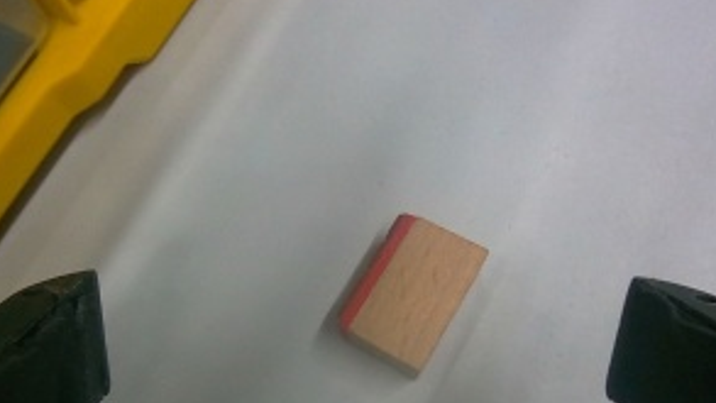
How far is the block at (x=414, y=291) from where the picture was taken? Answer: 0.13 m
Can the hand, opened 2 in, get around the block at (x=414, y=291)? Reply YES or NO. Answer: YES
